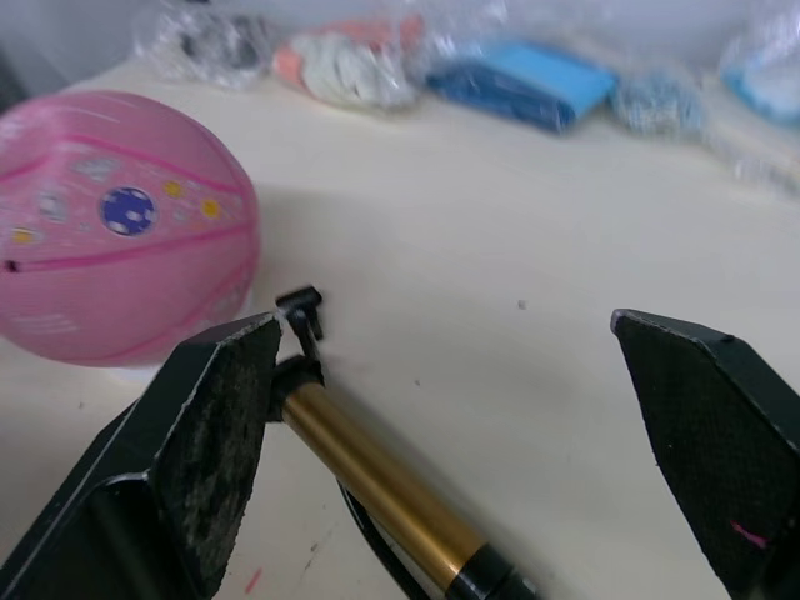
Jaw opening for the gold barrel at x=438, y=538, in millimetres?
28
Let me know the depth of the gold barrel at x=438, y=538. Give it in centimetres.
22.0
